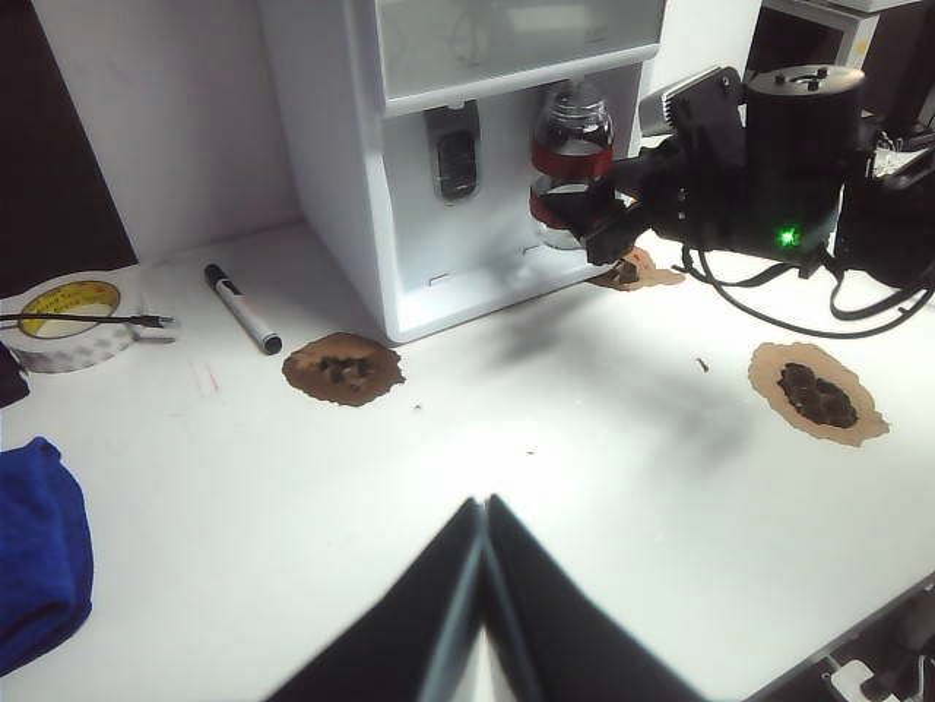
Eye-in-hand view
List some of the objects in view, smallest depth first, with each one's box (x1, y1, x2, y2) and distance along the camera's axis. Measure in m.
blue cloth: [0, 437, 92, 676]; 0.410 m
white tape roll: [0, 266, 140, 373]; 0.571 m

